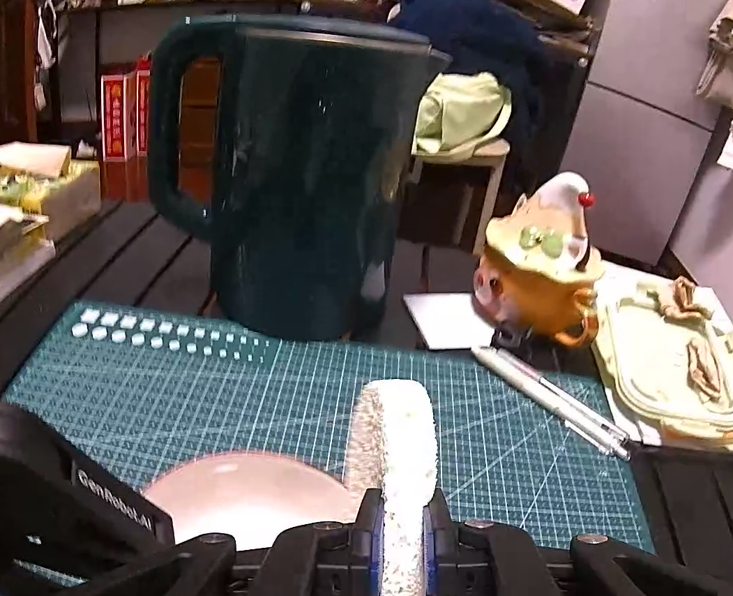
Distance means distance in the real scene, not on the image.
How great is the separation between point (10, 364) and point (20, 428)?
0.926 ft

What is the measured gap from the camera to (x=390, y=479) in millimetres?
115

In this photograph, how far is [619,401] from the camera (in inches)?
15.12

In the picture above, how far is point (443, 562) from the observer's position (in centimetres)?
8.5

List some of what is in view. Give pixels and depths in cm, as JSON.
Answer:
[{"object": "sponge", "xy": [395, 452], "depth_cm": 11.8}]

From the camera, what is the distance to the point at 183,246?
1.664 ft

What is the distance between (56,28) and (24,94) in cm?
30.9

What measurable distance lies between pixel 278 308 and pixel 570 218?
0.245 metres

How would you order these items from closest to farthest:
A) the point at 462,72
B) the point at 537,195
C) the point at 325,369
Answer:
the point at 325,369 → the point at 537,195 → the point at 462,72

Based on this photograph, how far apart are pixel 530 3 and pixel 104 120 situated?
1750 millimetres

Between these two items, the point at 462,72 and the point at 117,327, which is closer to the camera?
the point at 117,327

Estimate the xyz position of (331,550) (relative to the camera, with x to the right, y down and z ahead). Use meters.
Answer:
(-0.007, 0.048, 0.090)

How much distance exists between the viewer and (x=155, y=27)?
194.8 cm

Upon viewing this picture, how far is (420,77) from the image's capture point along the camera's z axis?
13.16 inches

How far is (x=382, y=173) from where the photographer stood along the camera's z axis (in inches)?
14.09

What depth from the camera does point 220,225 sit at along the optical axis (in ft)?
1.258

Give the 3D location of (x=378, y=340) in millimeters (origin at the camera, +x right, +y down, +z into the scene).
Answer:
(9, 34, 416)

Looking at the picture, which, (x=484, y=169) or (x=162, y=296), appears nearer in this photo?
(x=162, y=296)
